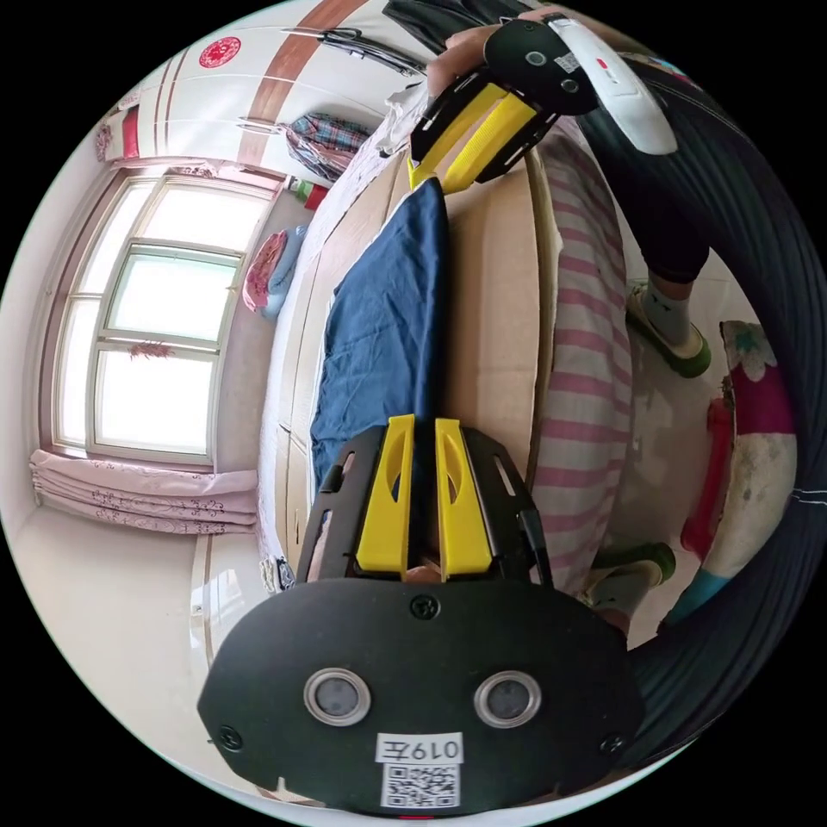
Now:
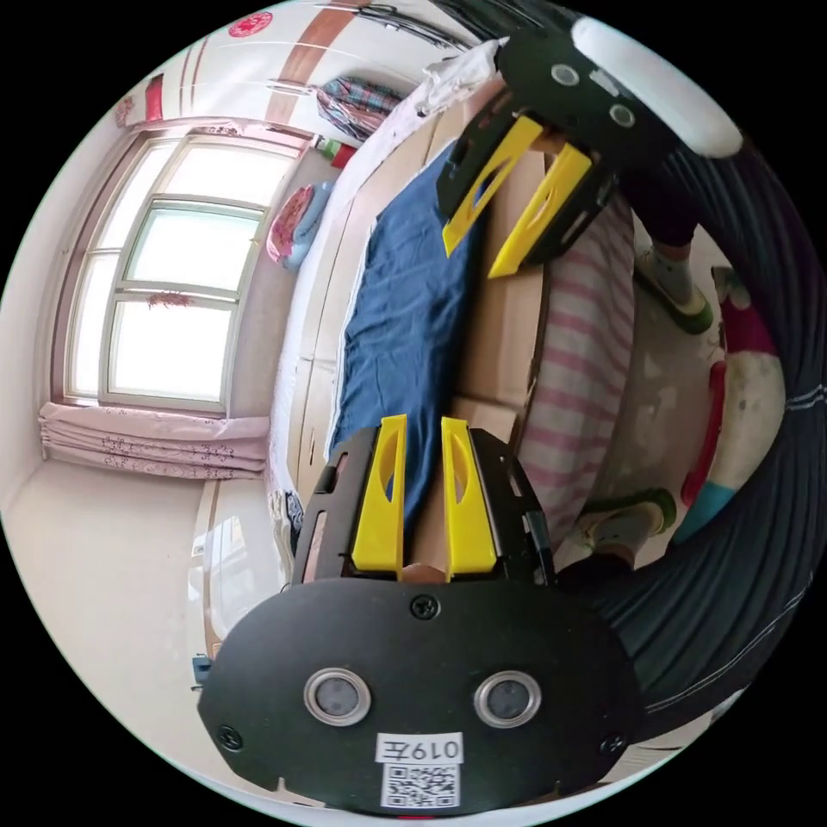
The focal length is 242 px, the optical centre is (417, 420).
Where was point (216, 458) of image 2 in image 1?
[206, 513]
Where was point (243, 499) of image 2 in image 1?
[236, 553]
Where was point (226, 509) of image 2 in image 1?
[220, 563]
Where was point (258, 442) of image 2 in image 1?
[247, 495]
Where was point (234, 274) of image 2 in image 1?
[213, 323]
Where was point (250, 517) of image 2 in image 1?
[244, 570]
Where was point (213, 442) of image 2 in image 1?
[202, 497]
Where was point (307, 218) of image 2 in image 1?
[281, 266]
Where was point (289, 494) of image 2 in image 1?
[280, 561]
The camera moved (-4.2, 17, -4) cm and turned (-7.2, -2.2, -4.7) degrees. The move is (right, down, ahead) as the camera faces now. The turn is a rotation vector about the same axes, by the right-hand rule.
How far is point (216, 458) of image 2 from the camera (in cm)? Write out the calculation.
Same point in image 1: (206, 513)
Lens distortion: too large to triangulate
Estimated depth: about 250.2 cm
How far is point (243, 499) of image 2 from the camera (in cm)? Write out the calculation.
Same point in image 1: (236, 553)
Lens distortion: too large to triangulate
Estimated depth: about 240.8 cm
